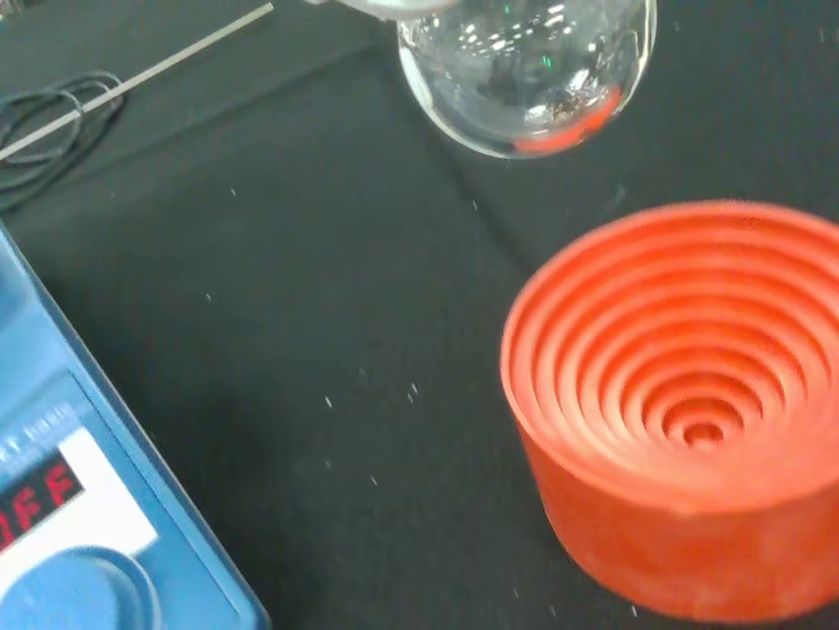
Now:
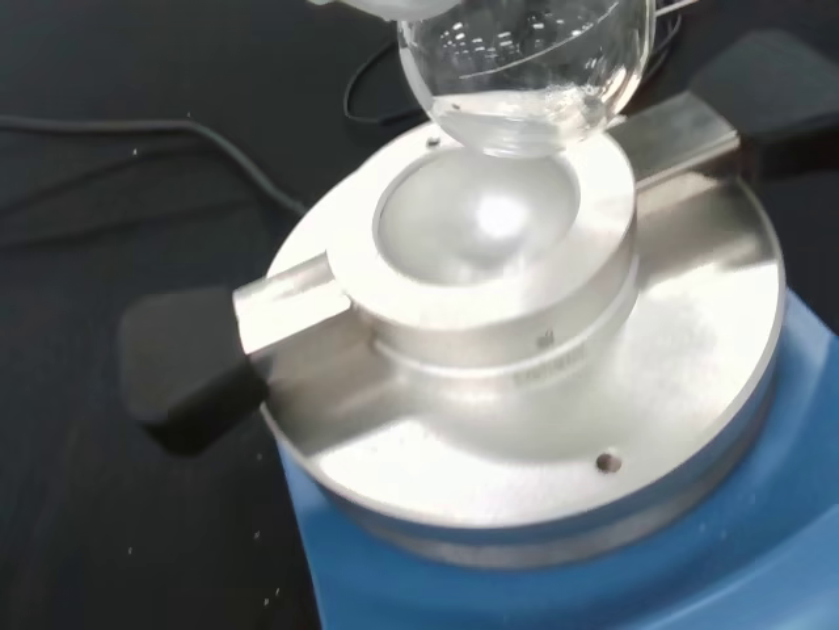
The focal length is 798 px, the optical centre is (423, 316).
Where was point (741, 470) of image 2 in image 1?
out of view
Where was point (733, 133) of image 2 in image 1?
out of view
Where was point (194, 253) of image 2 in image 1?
out of view
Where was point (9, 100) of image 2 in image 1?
out of view
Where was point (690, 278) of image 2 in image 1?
out of view
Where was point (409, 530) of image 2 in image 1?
out of view
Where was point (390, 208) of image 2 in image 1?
out of view
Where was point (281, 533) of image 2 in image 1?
out of view
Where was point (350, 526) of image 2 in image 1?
out of view
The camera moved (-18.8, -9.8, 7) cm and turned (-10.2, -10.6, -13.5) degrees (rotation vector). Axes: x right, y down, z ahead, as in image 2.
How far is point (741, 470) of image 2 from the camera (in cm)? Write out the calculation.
Match in image 1: out of view, so can't triangulate
Depth by eye ~ 20.1 cm
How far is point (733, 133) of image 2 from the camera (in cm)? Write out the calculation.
Match in image 1: out of view, so can't triangulate
Depth by eye ~ 19.6 cm
